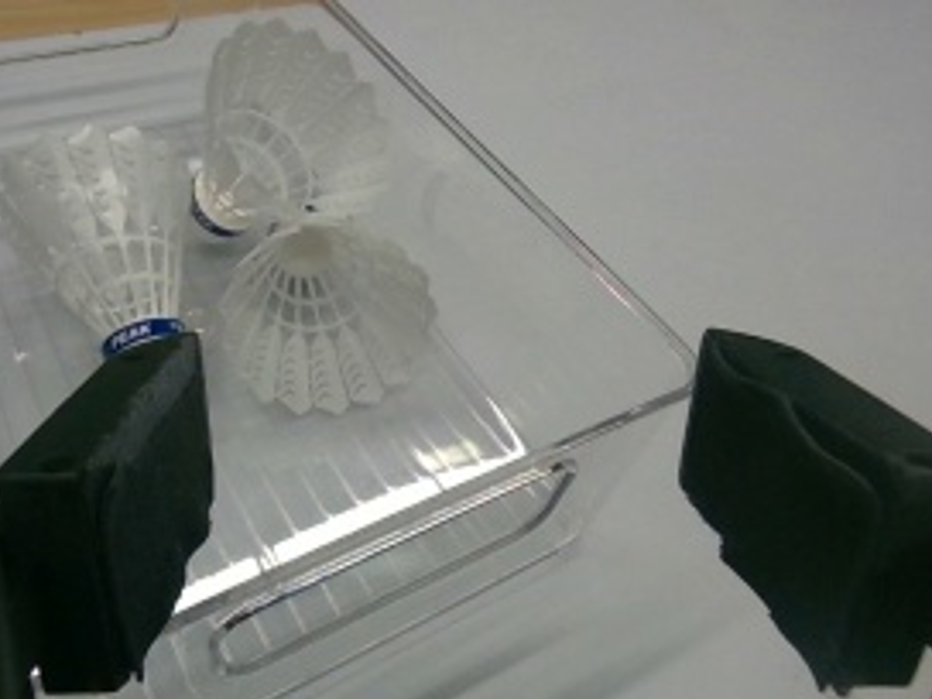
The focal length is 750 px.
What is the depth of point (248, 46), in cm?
22.7
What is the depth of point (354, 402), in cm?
24.5
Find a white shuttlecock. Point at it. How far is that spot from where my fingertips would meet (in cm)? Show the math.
Where the fingertips would meet: at (430, 379), depth ≈ 10.8 cm
White shuttlecock: at (292, 159), depth ≈ 25.4 cm
Forward = object depth - fingertip depth = 25.4 - 10.8 = 14.6 cm
Right of the fingertips ≈ -4.1 cm
Down from the fingertips ≈ -8.2 cm
Straight-line distance = sqrt(forward^2 + right^2 + down^2) = sqrt(14.6^2 + (-4.1)^2 + (-8.2)^2) = 17.2 cm
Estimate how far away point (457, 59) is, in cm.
40.7
